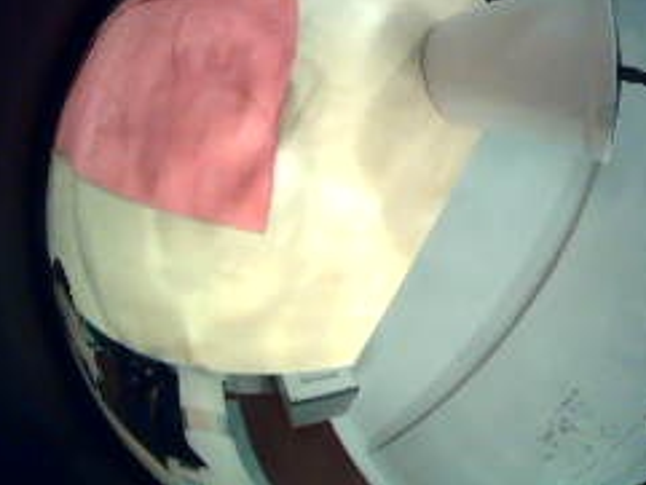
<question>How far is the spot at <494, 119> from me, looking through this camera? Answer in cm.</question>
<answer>Approximately 12.6 cm.</answer>
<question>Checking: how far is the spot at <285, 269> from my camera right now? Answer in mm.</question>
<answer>Roughly 273 mm.</answer>
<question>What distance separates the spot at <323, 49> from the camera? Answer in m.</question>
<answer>0.150 m from the camera.</answer>
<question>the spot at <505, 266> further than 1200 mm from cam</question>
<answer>No</answer>
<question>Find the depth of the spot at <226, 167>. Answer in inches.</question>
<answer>Close to 6.9 in.</answer>
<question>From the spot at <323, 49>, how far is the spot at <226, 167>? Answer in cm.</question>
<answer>14.3 cm or so.</answer>
